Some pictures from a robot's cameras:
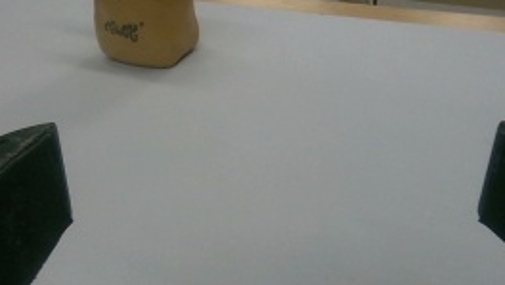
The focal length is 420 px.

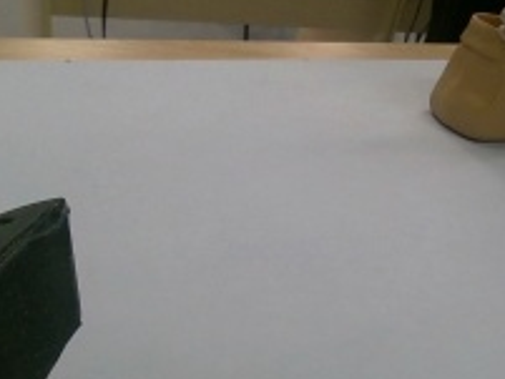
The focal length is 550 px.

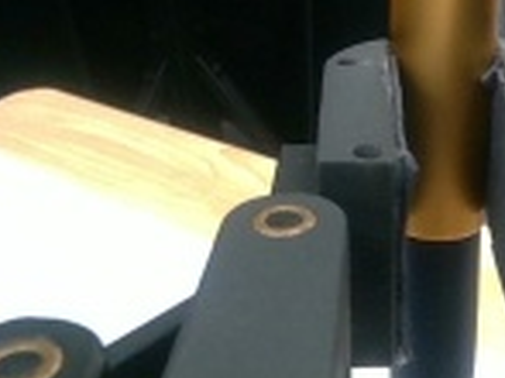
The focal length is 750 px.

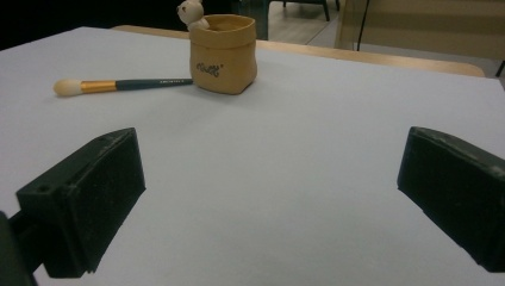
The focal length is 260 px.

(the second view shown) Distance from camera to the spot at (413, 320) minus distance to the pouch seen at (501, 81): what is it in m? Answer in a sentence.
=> My estimate is -0.15m.
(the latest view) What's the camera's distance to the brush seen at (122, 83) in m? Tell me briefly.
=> Somewhere near 0.34m.
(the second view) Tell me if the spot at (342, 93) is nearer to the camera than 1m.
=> Yes
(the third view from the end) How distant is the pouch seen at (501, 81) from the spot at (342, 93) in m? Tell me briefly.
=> 0.12m
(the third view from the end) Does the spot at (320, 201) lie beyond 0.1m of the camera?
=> Yes
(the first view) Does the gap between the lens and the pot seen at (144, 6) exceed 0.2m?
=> Yes
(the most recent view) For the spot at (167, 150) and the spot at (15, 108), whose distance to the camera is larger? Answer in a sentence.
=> My answer is the spot at (15, 108).
